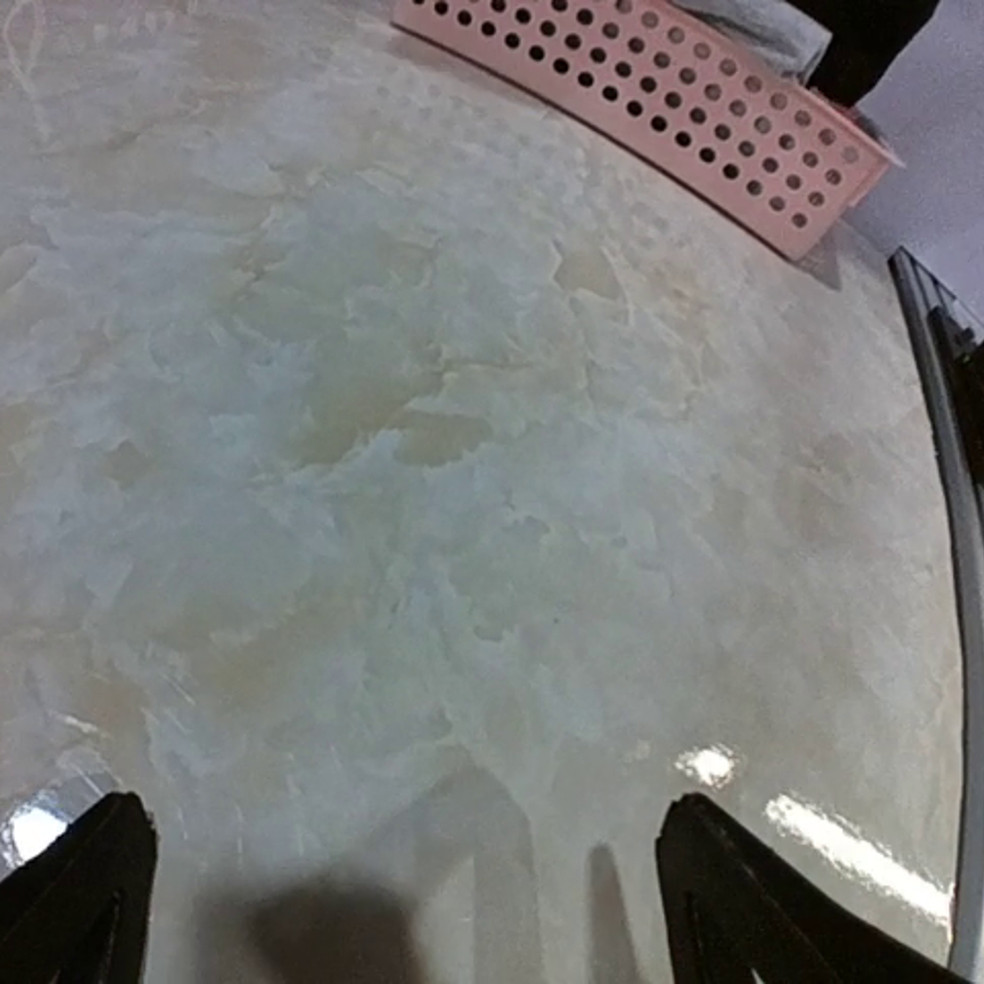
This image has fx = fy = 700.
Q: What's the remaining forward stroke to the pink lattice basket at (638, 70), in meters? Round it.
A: Looks like 0.29 m.
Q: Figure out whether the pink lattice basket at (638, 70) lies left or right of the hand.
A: Right!
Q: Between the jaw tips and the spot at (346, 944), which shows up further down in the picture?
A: In the picture, the spot at (346, 944) appears further down.
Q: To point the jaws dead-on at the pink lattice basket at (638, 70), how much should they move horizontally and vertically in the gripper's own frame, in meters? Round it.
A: Move the gripper 0.12 m to the right and 0.15 m up.
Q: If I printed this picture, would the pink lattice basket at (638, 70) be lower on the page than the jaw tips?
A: No.
